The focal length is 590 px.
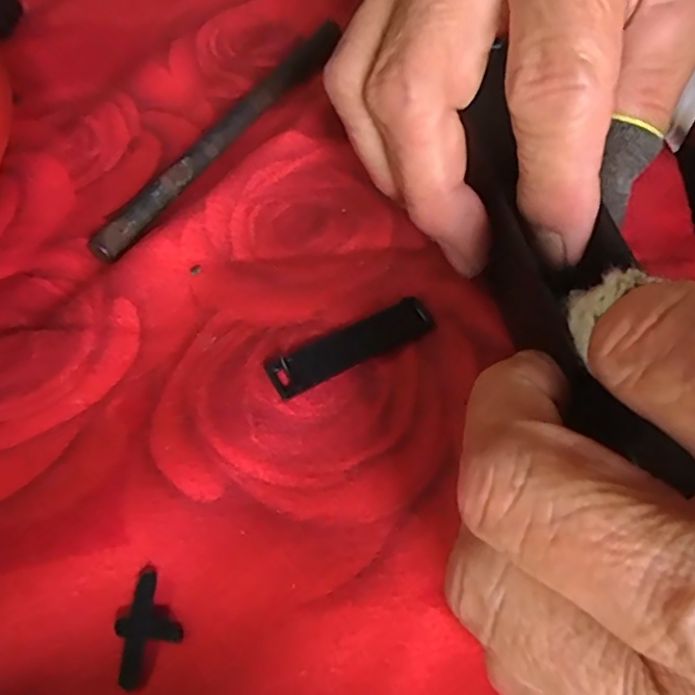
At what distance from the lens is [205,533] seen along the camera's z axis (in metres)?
0.133

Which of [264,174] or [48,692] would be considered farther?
[264,174]

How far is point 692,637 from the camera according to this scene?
2.83 inches

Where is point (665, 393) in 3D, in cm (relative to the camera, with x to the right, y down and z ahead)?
(4.7, 0.7, 8.7)

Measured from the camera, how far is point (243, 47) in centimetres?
24.8

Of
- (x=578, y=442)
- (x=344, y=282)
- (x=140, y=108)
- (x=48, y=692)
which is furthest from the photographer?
(x=140, y=108)

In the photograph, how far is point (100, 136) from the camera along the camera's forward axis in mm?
219

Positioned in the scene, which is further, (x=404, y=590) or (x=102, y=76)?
(x=102, y=76)

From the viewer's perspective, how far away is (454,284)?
0.166 m

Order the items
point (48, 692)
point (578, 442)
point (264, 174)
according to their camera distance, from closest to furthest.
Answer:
point (578, 442), point (48, 692), point (264, 174)

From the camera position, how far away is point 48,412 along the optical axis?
15.5cm

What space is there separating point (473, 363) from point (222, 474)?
6.9 centimetres

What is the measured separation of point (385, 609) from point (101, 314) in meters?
0.111

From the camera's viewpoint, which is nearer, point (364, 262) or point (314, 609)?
point (314, 609)

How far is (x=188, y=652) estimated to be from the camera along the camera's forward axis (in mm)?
121

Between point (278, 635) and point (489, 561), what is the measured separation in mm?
51

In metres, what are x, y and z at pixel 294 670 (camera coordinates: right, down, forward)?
(-0.010, 0.063, 0.116)

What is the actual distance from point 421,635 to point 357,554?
21mm

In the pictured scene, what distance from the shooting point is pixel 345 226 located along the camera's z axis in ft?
0.604

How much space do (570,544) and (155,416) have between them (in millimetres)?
104

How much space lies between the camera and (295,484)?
0.140m

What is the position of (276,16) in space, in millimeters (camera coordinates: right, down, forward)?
(-32, -147, 261)
